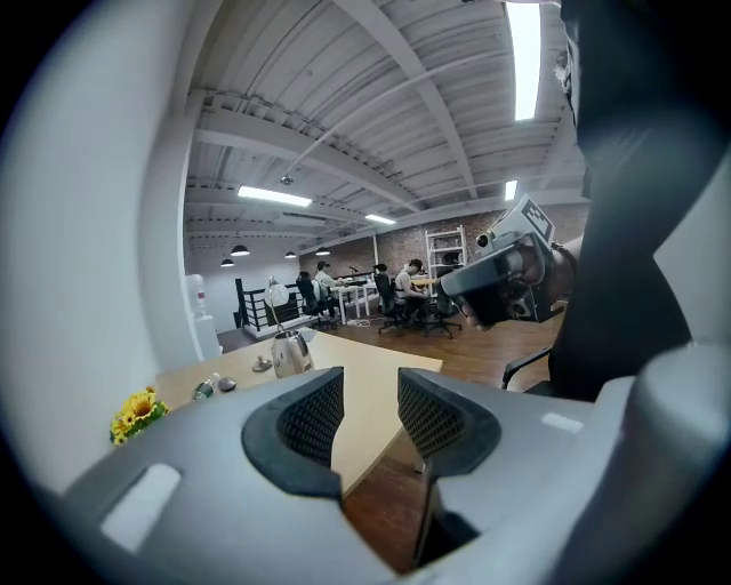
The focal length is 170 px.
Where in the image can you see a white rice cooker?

I don't see the white rice cooker anywhere in the frame.

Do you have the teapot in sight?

Yep

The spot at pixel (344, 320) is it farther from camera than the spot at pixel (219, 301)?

Nope

